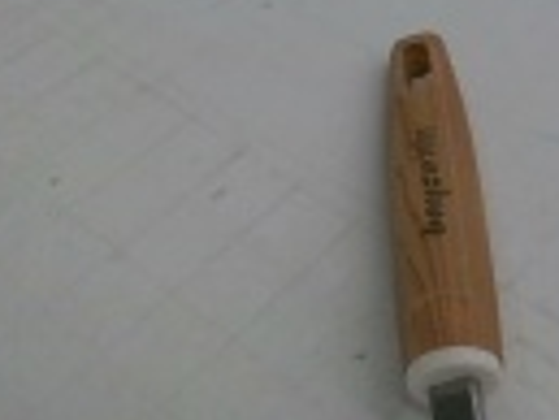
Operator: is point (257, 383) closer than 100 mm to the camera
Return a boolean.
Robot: false
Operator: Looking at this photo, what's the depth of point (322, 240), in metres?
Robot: 0.238
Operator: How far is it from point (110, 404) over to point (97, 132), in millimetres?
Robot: 86
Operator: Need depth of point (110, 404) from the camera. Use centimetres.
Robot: 20.4
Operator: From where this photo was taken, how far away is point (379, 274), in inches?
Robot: 9.2
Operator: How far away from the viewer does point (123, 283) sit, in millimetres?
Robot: 226
